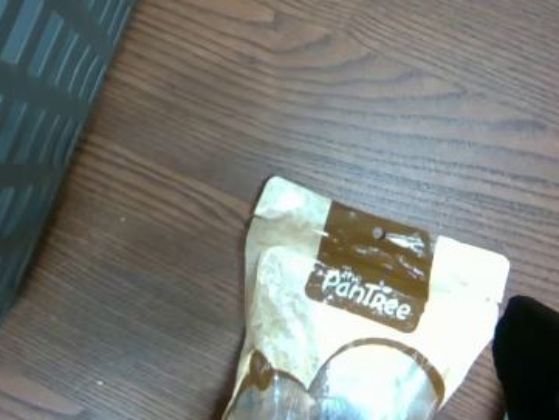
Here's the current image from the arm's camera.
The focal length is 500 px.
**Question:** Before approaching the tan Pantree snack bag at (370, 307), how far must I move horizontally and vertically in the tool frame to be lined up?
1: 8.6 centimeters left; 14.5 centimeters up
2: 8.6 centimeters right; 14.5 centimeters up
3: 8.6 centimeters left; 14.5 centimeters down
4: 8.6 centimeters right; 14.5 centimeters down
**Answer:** 4

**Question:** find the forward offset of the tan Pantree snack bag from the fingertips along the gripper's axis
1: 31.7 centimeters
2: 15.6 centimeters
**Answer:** 2

